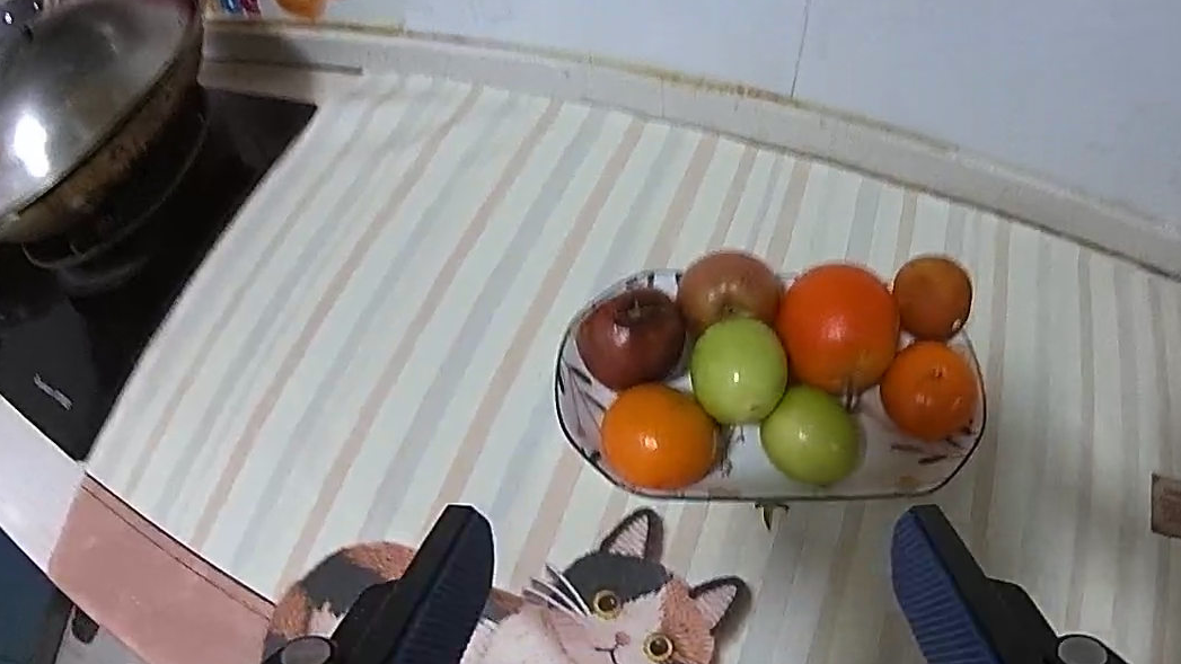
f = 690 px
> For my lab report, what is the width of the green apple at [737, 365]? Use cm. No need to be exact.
Approx. 5 cm
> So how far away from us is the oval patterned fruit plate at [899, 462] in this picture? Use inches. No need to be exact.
Approx. 16 in
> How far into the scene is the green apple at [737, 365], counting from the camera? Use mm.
Approx. 368 mm
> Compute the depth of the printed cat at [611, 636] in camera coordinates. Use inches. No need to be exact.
Approx. 14 in
